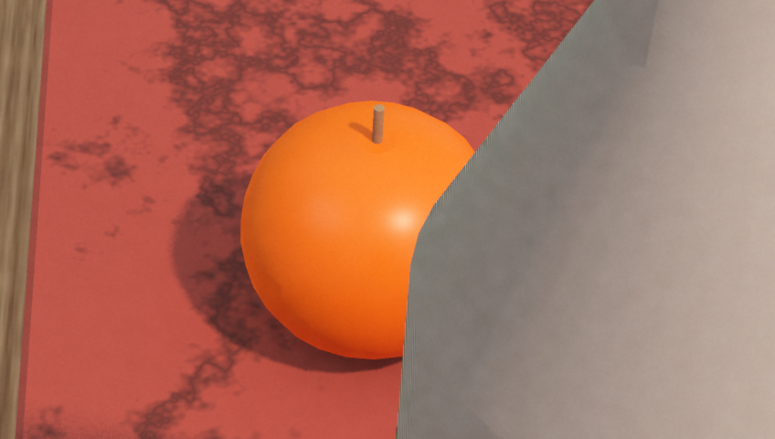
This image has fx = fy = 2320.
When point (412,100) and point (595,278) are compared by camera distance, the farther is point (412,100).
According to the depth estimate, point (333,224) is 53.4 centimetres from the camera.
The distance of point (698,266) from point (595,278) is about 1.4 centimetres.
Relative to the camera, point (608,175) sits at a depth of 29.5 centimetres.
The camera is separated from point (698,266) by 29.4 centimetres.
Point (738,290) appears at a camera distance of 29.6 centimetres.
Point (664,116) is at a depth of 28.9 centimetres.
